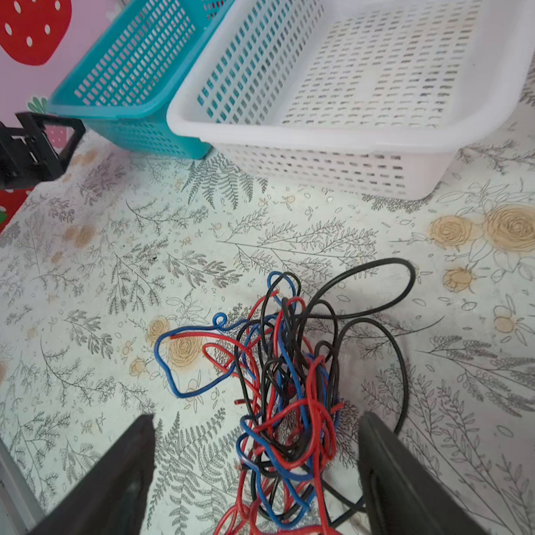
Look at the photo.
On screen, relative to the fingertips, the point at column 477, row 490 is lower.
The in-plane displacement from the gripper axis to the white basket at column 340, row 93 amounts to 0.101 meters right and 0.093 meters up.
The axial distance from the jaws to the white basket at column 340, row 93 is 0.327 meters.
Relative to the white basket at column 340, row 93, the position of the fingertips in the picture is lower.
